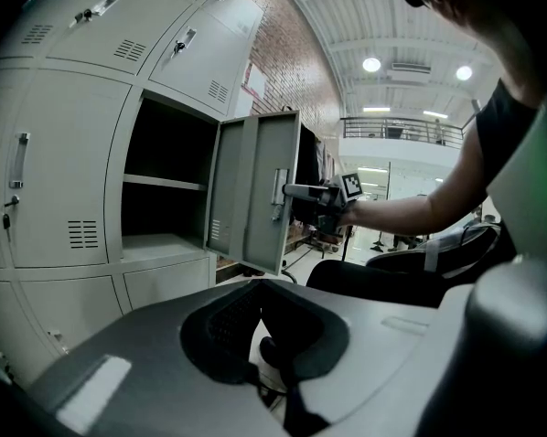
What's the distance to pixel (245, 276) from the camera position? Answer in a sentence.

The estimated depth of pixel (245, 276) from the camera is 129.6cm.

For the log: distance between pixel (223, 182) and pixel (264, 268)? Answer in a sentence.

The estimated distance from pixel (264, 268) to pixel (223, 182) is 26.7cm.

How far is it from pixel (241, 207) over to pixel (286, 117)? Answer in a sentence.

The direct distance between pixel (241, 207) and pixel (286, 117) works out to 25.7cm.

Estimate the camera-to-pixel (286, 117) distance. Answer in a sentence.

Along the camera's viewing axis, pixel (286, 117) is 29.4cm out.

